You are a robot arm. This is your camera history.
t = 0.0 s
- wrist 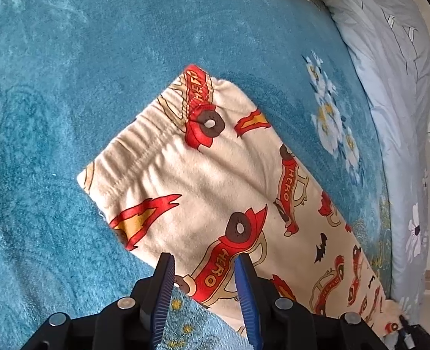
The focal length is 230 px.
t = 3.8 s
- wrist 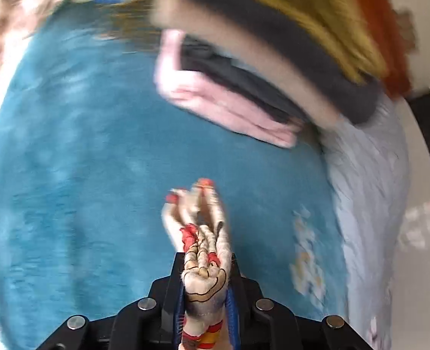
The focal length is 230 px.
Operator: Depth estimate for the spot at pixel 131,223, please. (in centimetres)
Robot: Approximately 21.7 cm.
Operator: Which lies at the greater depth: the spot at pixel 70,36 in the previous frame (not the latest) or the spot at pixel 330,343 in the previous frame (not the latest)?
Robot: That's the spot at pixel 70,36 in the previous frame (not the latest).
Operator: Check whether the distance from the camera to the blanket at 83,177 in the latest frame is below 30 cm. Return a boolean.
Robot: True
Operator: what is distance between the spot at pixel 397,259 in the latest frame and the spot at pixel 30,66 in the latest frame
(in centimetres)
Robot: 153.8 cm
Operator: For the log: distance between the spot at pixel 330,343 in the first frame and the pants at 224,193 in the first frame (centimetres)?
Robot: I get 12.3 cm.
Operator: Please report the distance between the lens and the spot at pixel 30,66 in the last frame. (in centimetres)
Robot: That's 18.5 cm.
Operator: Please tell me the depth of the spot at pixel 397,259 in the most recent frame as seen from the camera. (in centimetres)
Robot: Depth: 93.3 cm.
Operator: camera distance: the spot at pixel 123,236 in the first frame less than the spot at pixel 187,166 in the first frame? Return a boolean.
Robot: True
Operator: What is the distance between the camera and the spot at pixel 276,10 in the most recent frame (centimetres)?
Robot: I'd estimate 19.3 cm.
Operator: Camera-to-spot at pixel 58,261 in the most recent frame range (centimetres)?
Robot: I'd say 15.4 cm.
